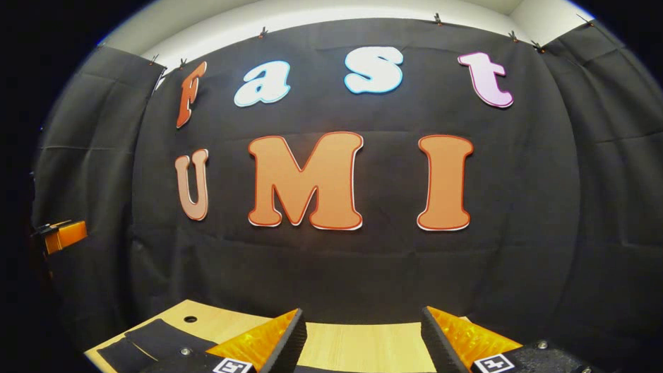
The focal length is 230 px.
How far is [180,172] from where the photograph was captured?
2.596 ft

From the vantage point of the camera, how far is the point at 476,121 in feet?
1.862

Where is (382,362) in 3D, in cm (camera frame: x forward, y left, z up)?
(38.5, -11.1, -48.7)

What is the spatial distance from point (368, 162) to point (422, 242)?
294 mm

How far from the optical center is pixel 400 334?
1.684 feet

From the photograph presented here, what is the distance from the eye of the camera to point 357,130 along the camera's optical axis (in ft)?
2.007

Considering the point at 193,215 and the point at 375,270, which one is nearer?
the point at 375,270

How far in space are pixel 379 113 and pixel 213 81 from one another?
722 millimetres

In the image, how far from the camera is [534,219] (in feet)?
1.612

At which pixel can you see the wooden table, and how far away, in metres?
(356, 345), 0.478 metres

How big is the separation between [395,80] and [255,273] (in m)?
0.832

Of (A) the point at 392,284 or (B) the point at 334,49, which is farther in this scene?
(B) the point at 334,49

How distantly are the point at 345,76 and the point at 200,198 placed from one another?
2.268 feet

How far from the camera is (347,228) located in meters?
0.591

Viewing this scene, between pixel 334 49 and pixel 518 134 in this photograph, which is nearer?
pixel 518 134

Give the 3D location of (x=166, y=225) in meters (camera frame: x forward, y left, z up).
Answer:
(0.802, 0.748, -0.164)

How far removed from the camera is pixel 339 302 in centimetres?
60.4

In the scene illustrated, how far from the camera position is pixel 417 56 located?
0.623 meters
